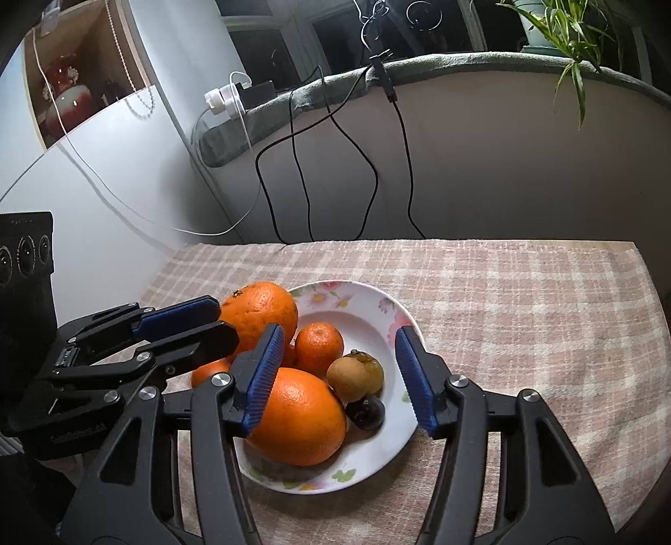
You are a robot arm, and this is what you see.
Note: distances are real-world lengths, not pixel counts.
The spot at (216, 189) and the spot at (363, 105) are 17 inches apart.
In the comparison between the spot at (216, 189) and the spot at (363, 105), the closer to the camera is the spot at (363, 105).
The spot at (510, 338) has a depth from the camera of 7 inches.
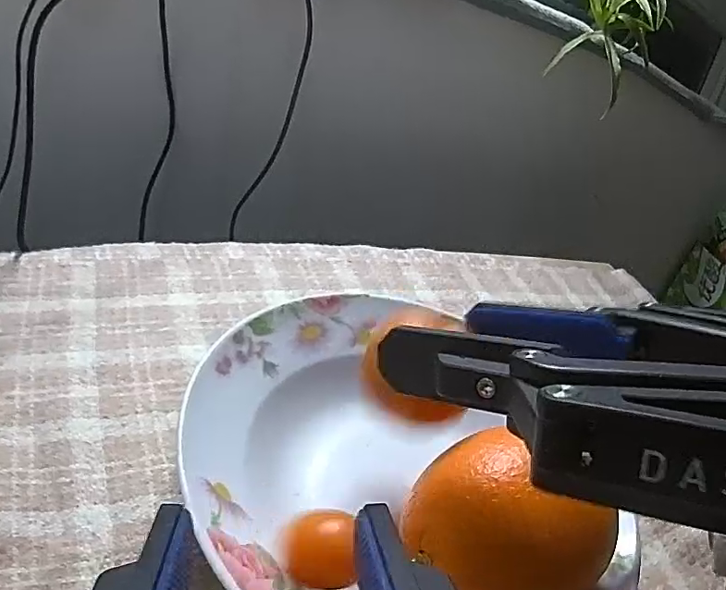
The spot at (276, 483) and the spot at (721, 400) are 6 inches apart.
In the comparison between the spot at (632, 283) and the spot at (274, 264), the closer to the camera is the spot at (274, 264).
The spot at (276, 483) has a depth from the camera of 7 inches.
